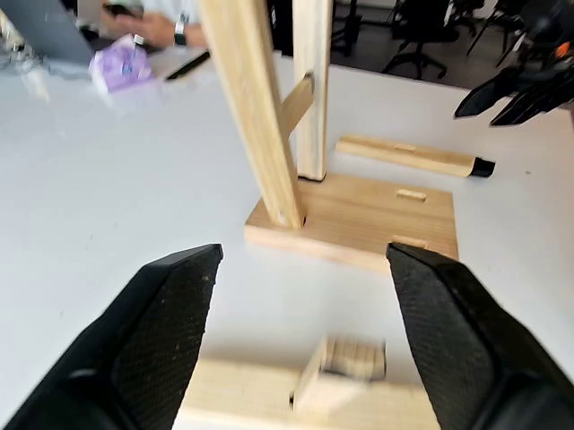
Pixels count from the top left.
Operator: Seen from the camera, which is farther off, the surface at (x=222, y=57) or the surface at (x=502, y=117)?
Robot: The surface at (x=502, y=117) lies farther out.
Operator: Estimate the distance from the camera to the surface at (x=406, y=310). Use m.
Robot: Looks like 0.08 m.
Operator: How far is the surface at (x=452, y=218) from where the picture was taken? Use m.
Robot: That's 0.33 m.
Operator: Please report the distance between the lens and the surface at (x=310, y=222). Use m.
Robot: Close to 0.32 m.
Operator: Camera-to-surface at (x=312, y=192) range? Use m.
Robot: Somewhere near 0.36 m.
